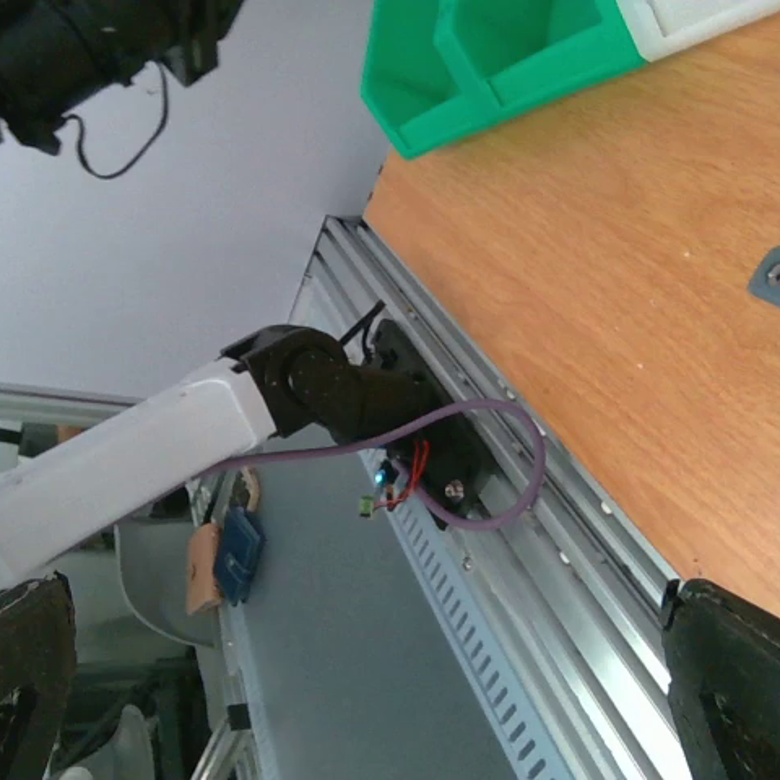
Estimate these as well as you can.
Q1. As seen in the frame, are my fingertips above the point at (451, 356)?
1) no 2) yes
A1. 1

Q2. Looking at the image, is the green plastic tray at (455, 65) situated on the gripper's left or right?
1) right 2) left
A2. 1

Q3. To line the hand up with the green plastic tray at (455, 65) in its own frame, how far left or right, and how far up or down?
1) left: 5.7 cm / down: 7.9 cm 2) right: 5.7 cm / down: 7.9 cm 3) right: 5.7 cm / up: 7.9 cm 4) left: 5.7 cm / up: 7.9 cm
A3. 3

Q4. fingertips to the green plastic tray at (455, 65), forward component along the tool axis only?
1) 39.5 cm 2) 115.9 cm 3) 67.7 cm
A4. 1

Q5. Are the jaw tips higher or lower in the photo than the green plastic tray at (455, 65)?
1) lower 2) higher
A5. 1

